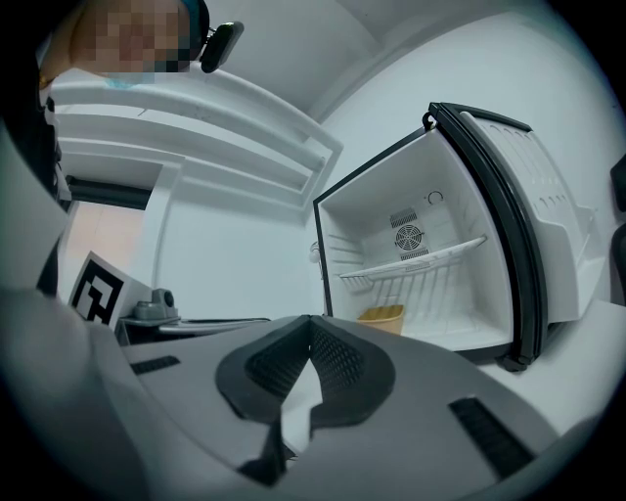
The camera sees point (432, 174) at a depth of 33.3 cm.
The camera sees point (378, 287) at a depth of 49.9 cm.
The camera sees point (285, 145) at a depth of 88.0 cm.
The camera sees point (289, 246) at a depth of 104.4 cm.
